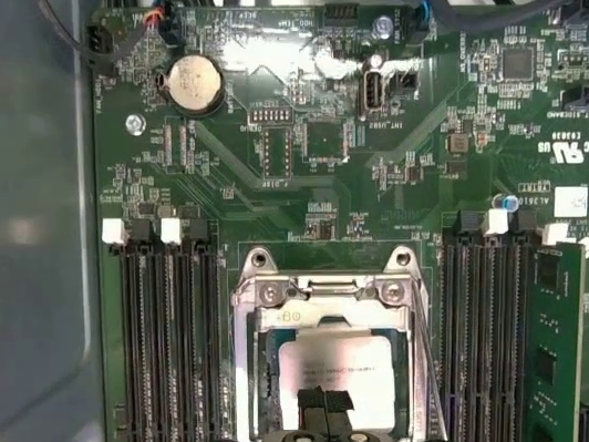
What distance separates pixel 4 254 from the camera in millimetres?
122

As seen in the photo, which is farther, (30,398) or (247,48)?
(247,48)

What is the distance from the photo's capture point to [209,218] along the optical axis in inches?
6.80

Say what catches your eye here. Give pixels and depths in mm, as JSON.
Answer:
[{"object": "cpu", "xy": [339, 368], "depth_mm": 165}, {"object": "metal-framed socket", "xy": [328, 289], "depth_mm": 167}, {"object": "green memory stick", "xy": [548, 357], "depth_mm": 154}]

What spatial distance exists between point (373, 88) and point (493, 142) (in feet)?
0.176

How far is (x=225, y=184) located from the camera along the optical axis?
0.564 ft

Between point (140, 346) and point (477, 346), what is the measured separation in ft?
0.440

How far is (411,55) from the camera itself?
0.171 meters

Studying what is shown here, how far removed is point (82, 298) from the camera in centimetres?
16.4

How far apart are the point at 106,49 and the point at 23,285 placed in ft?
0.296

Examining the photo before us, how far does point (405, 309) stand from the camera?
16.7cm

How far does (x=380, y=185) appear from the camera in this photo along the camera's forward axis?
172 mm

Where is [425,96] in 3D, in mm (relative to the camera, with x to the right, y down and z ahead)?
(51, -48, 171)

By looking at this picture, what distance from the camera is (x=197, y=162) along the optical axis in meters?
0.172

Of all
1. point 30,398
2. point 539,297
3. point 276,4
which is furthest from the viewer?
point 276,4

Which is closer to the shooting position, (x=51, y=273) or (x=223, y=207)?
(x=51, y=273)

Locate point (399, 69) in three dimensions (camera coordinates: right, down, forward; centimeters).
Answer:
(4.0, -5.8, 17.1)

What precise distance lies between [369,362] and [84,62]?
0.157 meters
